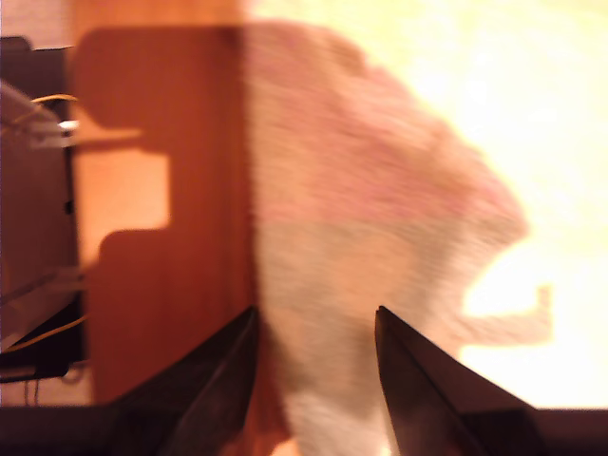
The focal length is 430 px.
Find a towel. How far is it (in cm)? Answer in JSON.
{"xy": [380, 190], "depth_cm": 14.5}
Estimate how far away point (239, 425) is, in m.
0.110
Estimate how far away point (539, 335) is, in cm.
15.0
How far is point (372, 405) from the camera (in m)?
0.149
